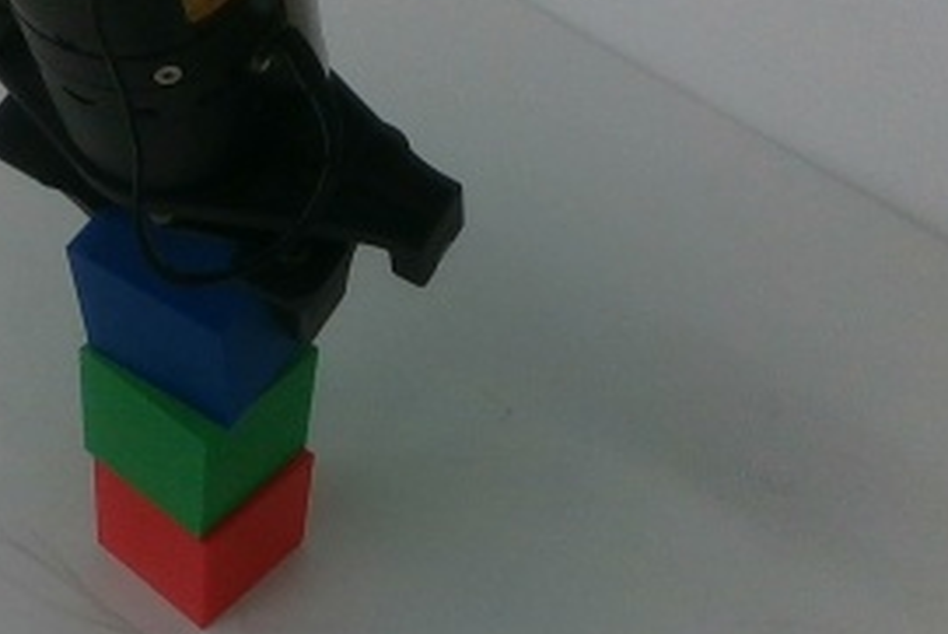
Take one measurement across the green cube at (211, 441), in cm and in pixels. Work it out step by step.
Real size ~ 6.7 cm
Edge pixels: (85, 441), (306, 441)
Size in the image = 306 - 85 = 221 px
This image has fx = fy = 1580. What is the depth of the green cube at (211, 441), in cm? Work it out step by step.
Depth = focal length * real size / size in the image = 1580 * 6.7 / 221 = 47.9 cm
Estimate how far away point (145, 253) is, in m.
0.379
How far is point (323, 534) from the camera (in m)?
0.546
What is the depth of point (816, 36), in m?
0.671
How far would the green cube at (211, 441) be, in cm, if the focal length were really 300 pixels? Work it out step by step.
Depth = focal length * real size / size in the image = 300 * 6.7 / 221 = 9.1 cm
